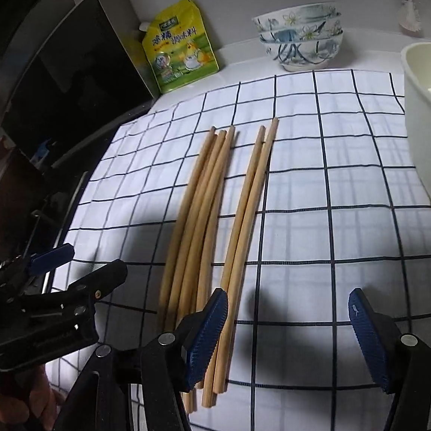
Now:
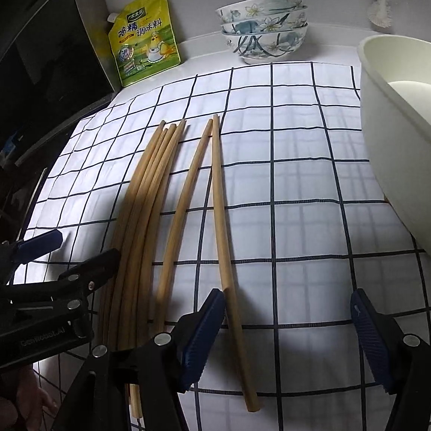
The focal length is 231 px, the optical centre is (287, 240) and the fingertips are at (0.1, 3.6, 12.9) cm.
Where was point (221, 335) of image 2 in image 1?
[280, 332]
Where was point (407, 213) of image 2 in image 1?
out of view
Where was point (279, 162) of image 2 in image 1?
[332, 169]
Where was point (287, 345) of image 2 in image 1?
[342, 341]
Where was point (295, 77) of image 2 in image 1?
[337, 84]
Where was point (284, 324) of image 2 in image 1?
[342, 322]
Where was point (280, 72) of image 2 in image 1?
[322, 79]
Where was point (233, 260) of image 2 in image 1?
[293, 261]
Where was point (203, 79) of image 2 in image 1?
[247, 86]
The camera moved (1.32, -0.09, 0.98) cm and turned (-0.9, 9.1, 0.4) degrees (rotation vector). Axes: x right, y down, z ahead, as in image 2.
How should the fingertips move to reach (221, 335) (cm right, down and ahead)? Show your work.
Same point in image 1: (280, 332)
Lens distortion: too large to triangulate
Estimated depth: about 11.8 cm
Right of the camera: about -3.7 cm
Down from the camera: about 5.4 cm
Offset = (right, down, depth) - fingertips = (-3.7, 5.4, 11.8) - (0.1, 3.6, 12.9) = (-3.8, 1.8, -1.1) cm
Between the fingers? maybe
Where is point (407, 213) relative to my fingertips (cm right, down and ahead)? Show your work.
Same point in image 1: out of view, so can't triangulate
Estimated depth: about 12.1 cm
Right of the camera: about 7.0 cm
Down from the camera: about -1.6 cm
Offset = (right, down, depth) - fingertips = (7.0, -1.6, 12.1) - (0.1, 3.6, 12.9) = (6.9, -5.2, -0.8) cm
Between the fingers? no
